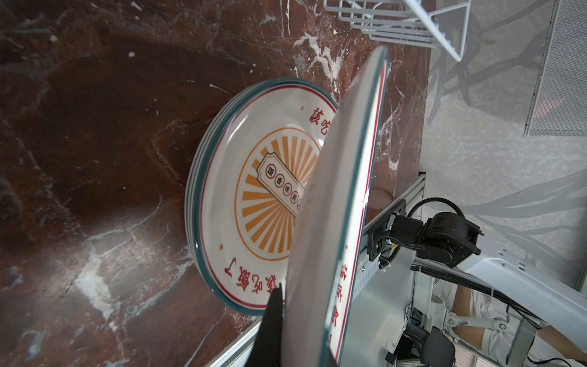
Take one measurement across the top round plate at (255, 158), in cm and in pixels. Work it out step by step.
Real span ≈ 15.7 cm
Opposite edges: (218, 296), (280, 79)
Span in the image = √((280 − 218)² + (296 − 79)²) = 226 px
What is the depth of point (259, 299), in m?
0.180
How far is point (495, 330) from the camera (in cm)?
98.1
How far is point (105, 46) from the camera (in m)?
0.114
